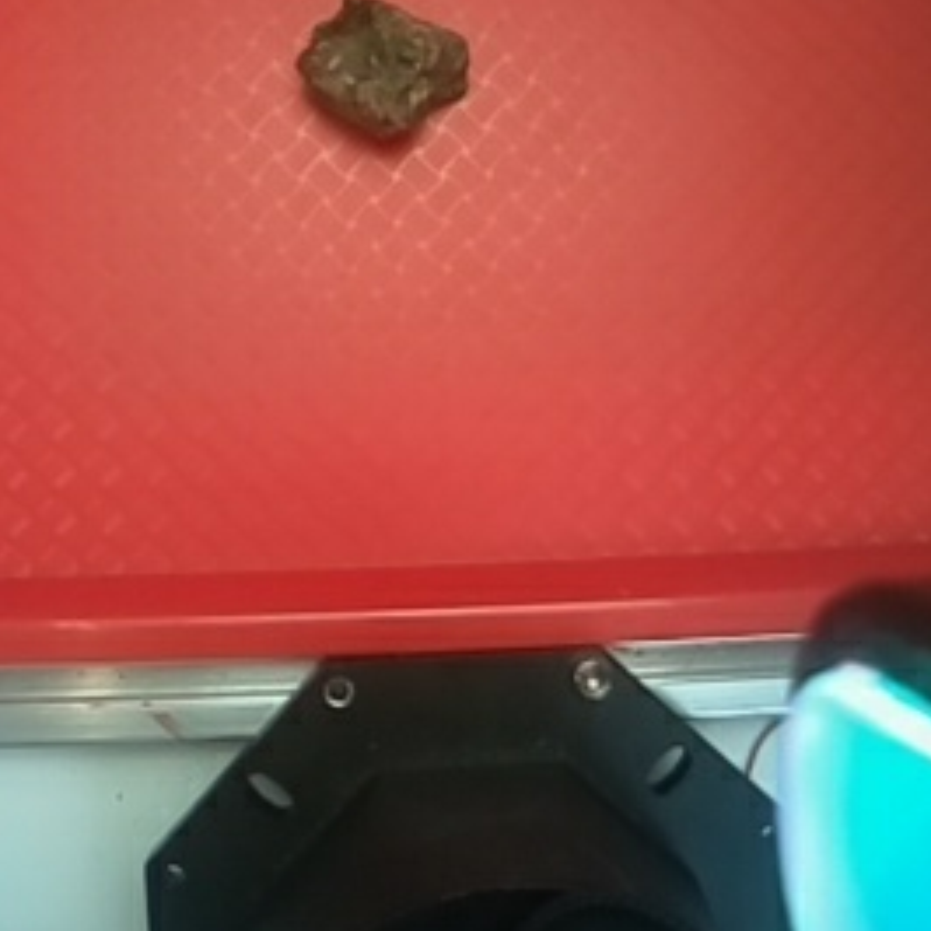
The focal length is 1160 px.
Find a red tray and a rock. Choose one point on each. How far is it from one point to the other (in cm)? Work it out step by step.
Red tray: pixel (792, 400), depth ~ 26.6 cm
Rock: pixel (390, 64), depth ~ 26.1 cm
Difference in the image plane ~ 12.0 cm
Depth difference = 26.6 - 26.1 = 0.5 cm
Straight-line distance = sqrt(difference in the image plane**2 + depth difference**2) = sqrt(12.0**2 + 0.5**2) = 12.0 cm
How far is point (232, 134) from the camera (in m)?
0.268
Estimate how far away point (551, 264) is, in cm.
26.7
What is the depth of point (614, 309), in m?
0.266
